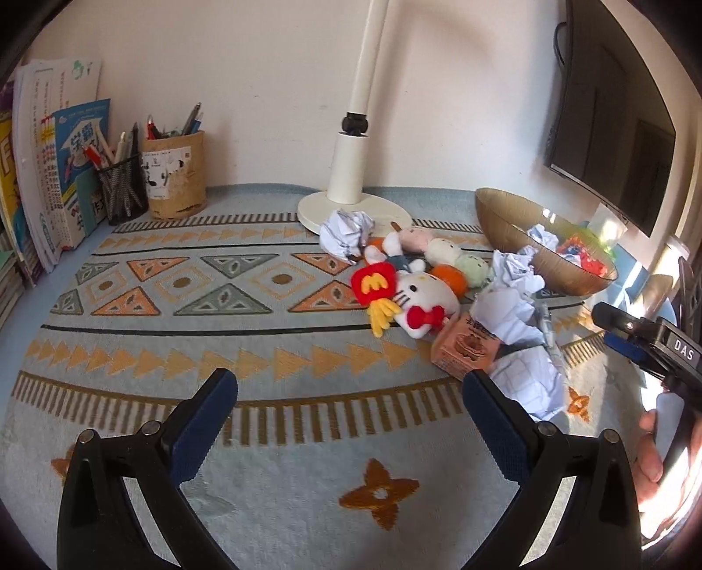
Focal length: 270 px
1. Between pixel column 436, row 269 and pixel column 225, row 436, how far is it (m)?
0.222 meters
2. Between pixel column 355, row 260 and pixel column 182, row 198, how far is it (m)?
0.256 meters
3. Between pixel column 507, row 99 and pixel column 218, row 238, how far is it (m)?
0.562 meters
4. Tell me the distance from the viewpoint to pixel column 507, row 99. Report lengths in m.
0.352 meters
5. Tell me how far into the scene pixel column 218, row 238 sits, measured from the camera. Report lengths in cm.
29.2 centimeters
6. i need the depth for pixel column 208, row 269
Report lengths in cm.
24.3 centimeters
